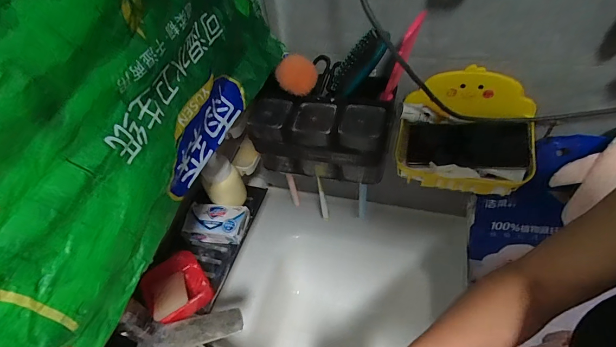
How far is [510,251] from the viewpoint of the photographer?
0.612 metres

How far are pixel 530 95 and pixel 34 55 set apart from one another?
565mm

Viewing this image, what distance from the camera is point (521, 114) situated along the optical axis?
49.8 cm

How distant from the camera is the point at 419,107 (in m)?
0.523

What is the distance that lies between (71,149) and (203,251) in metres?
0.366

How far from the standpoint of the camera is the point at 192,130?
0.336 metres

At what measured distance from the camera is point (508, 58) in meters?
0.465

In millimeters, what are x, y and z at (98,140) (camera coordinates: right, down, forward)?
(-152, -24, 239)

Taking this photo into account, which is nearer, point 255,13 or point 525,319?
point 525,319

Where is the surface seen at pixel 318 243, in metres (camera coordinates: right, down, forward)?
(0.022, 0.156, 0.736)

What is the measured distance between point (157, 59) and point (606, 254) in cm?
44.9

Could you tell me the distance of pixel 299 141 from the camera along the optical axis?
1.641 feet

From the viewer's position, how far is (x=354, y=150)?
0.478m

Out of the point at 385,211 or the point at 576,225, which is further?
the point at 385,211

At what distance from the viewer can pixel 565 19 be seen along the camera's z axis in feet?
1.360

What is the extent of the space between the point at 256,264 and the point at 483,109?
0.544m

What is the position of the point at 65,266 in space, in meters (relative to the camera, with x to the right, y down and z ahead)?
(-0.160, 0.062, 0.218)

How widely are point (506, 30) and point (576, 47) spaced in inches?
3.46

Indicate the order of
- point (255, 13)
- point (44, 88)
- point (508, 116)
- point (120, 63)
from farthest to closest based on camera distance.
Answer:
point (508, 116) → point (255, 13) → point (120, 63) → point (44, 88)

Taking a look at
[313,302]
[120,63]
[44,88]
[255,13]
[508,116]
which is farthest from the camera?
[313,302]

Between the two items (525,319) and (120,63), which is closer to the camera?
(120,63)

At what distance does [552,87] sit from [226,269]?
0.553 metres

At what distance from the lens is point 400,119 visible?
0.527 metres
